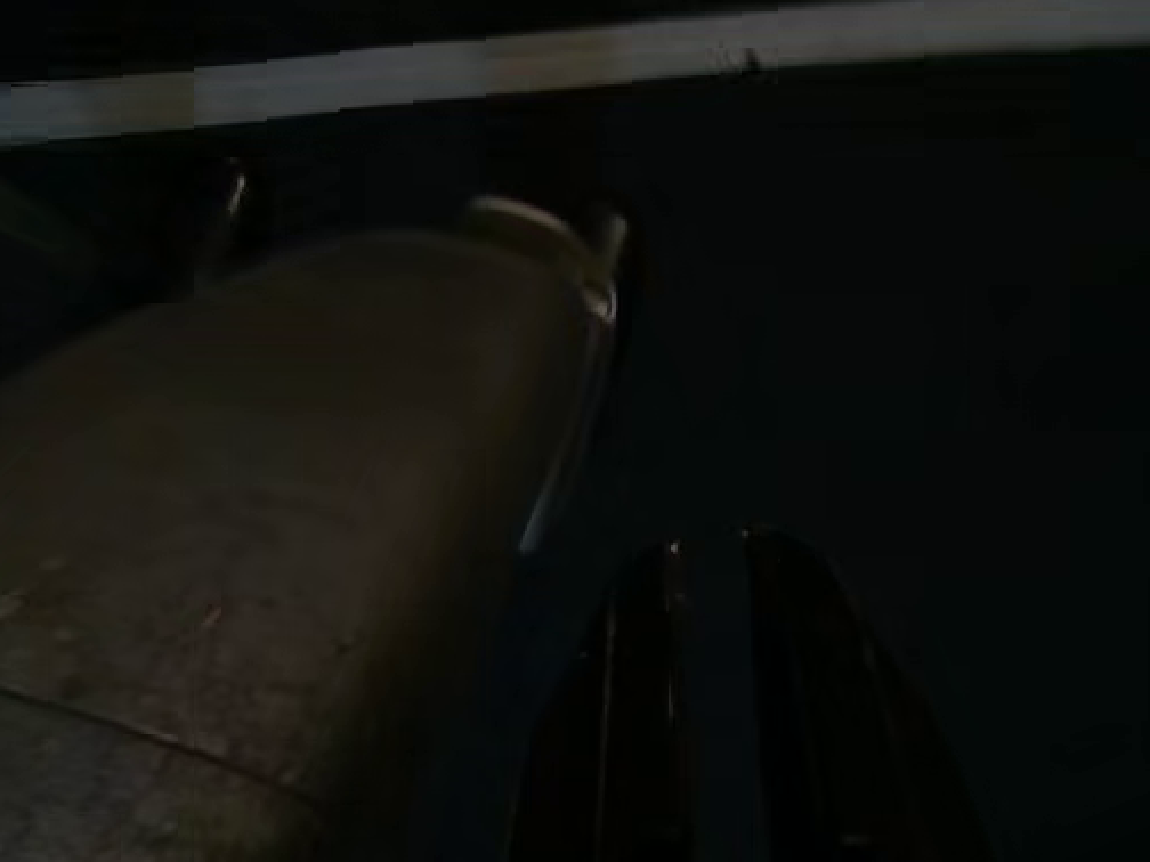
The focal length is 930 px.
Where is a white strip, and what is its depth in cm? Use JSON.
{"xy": [491, 64], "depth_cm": 55.6}
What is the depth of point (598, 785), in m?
0.070
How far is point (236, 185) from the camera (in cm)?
57.0
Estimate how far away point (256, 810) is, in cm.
7.1
